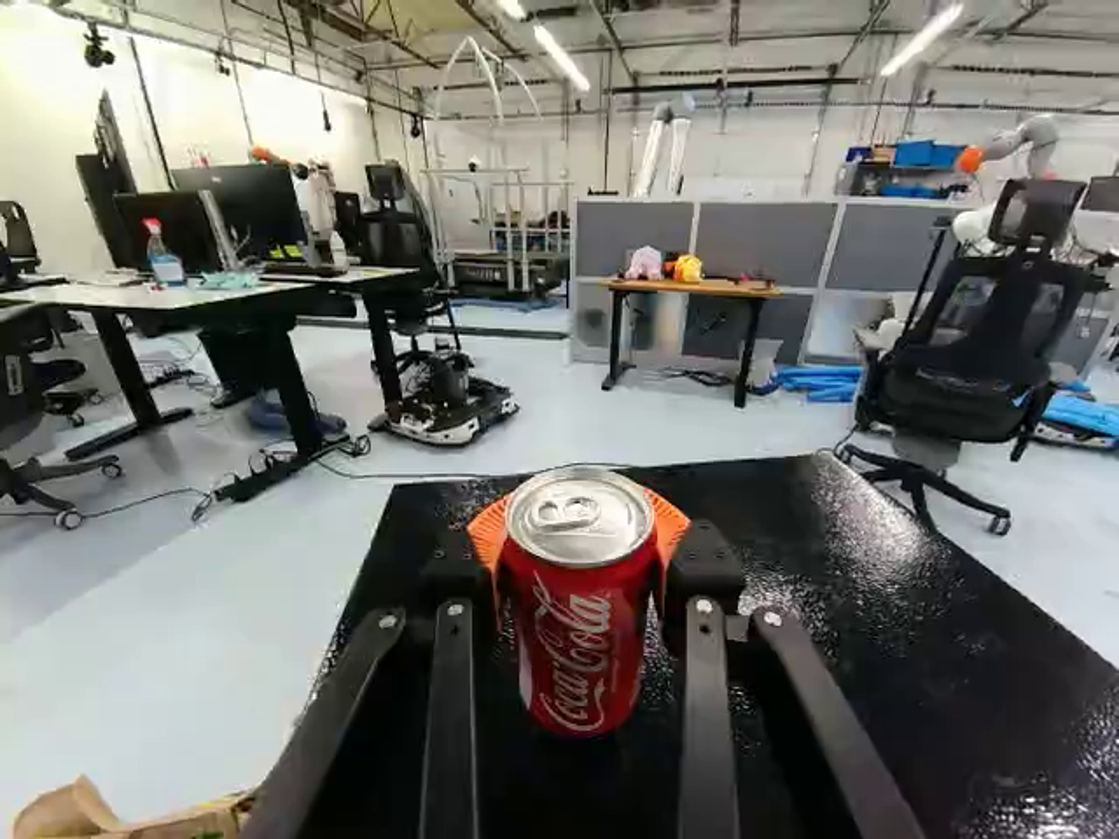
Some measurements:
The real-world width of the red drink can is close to 5 cm.
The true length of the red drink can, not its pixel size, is 12 cm.
